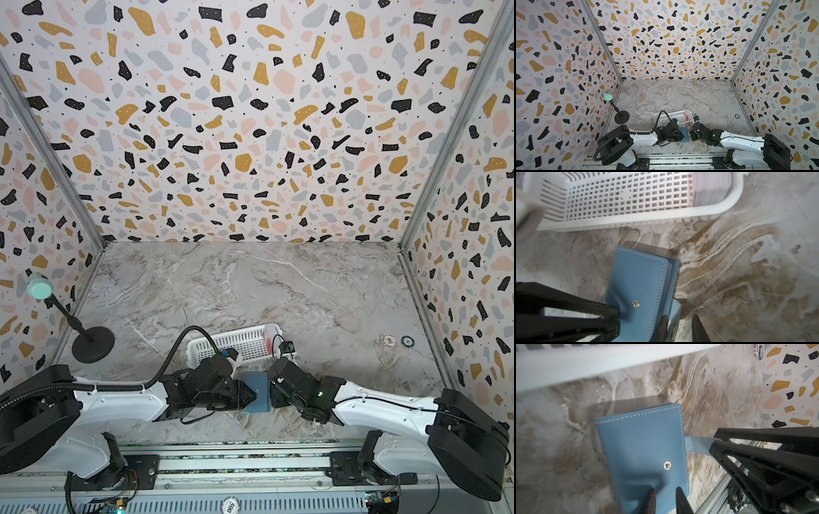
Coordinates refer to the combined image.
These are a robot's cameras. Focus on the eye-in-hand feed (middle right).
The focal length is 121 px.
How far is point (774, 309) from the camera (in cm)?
11.0
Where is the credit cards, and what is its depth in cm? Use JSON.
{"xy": [711, 176], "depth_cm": 8.1}
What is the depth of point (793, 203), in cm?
11.6
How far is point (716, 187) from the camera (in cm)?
8.1
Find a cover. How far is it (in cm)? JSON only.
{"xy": [638, 280], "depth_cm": 13.0}
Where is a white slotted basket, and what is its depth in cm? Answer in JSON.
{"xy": [629, 219], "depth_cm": 11.2}
